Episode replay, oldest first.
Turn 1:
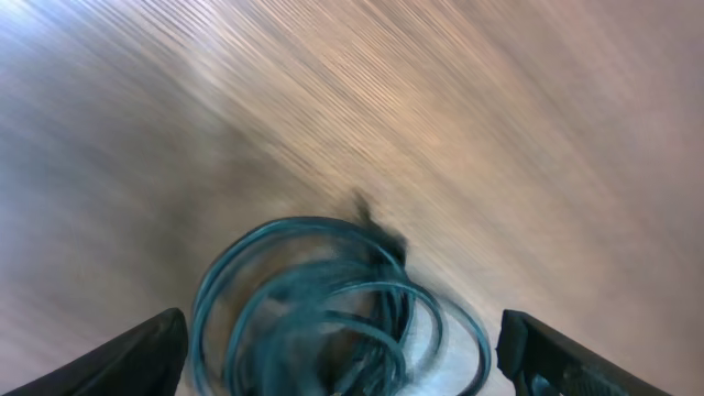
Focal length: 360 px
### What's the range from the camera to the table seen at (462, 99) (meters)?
0.234 meters

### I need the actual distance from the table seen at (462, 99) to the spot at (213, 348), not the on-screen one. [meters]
0.210 meters

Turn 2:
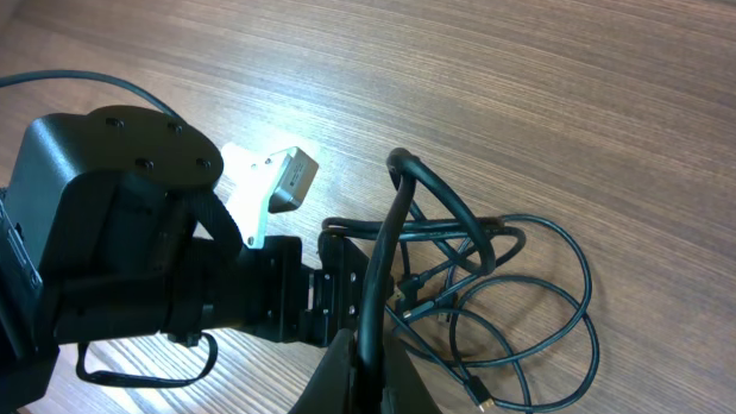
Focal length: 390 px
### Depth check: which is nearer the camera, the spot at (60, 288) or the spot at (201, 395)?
the spot at (60, 288)

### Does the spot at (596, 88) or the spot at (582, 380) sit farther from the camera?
the spot at (596, 88)

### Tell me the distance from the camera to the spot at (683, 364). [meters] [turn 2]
0.318 meters

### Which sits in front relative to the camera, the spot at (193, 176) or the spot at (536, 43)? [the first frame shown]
the spot at (193, 176)

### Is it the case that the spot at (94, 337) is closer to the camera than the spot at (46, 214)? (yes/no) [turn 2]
no

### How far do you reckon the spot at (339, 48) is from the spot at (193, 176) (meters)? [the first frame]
0.110 meters

